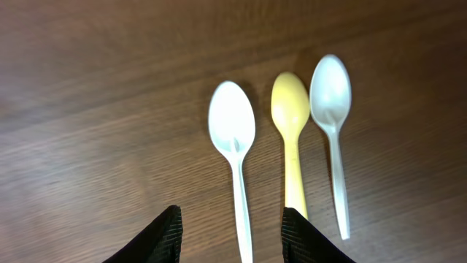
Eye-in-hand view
1. How should I move — left/right, up/down — so the gripper aims at the yellow spoon at x=289, y=99? Give it in mm. Roughly is fine. Answer in JSON. Positive means right and down.
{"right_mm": 47, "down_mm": -13}
2. How far are the fingers' ends from the white spoon at x=230, y=120? Give it in mm. Roughly is fine. Answer in JSON.
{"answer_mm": 104}
